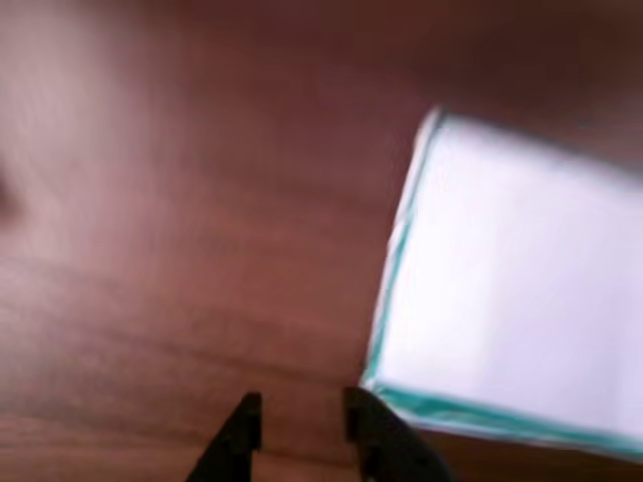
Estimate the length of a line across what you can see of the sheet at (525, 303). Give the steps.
True size ≈ 17.8 cm
Edge pixels: (497, 438), (558, 148)
Apparent size = sqrt((558 - 497)^2 + (438 - 148)^2) = 296 px
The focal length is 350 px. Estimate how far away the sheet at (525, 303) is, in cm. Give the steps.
Depth = focal length * true size / apparent size = 350 * 17.8 / 296 = 21.0 cm
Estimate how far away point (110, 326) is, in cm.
18.0
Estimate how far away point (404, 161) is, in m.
0.206
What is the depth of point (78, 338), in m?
0.177
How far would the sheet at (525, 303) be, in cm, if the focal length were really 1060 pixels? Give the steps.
Depth = focal length * true size / apparent size = 1060 * 17.8 / 296 = 63.7 cm
